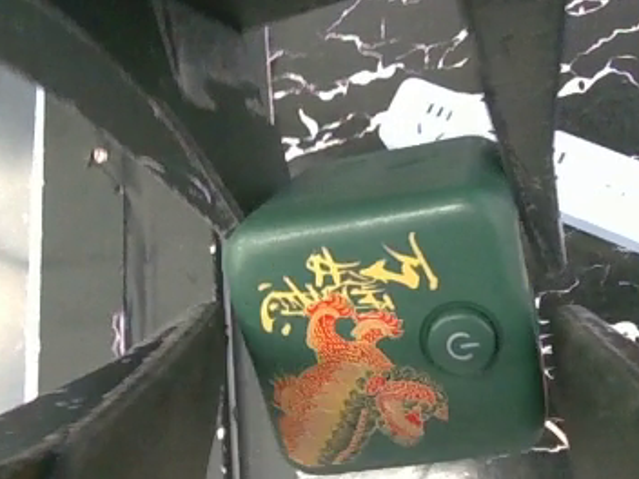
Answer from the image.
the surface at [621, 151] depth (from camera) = 41 centimeters
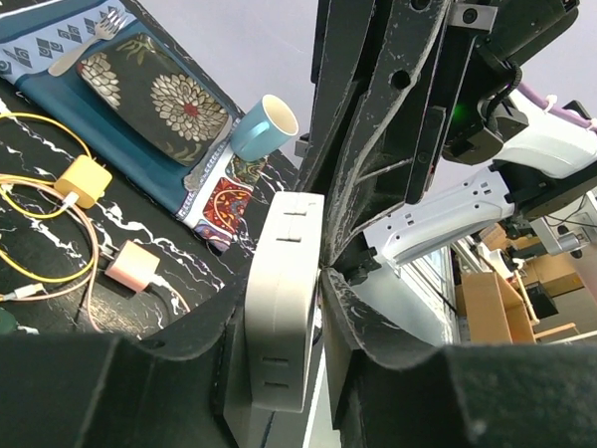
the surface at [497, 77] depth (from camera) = 26 centimeters
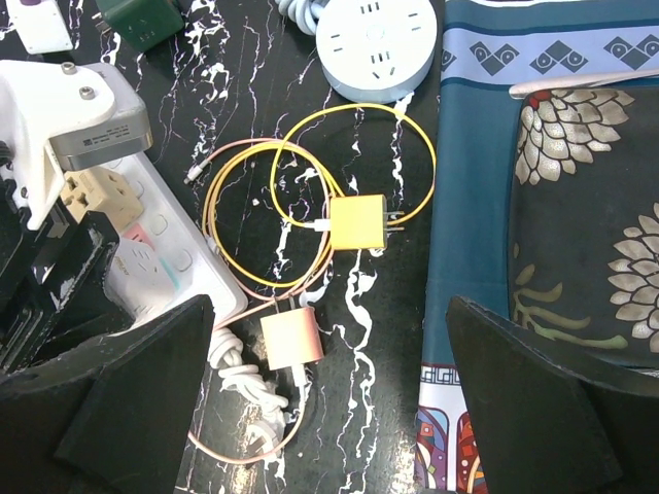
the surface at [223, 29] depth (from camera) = 40 centimeters
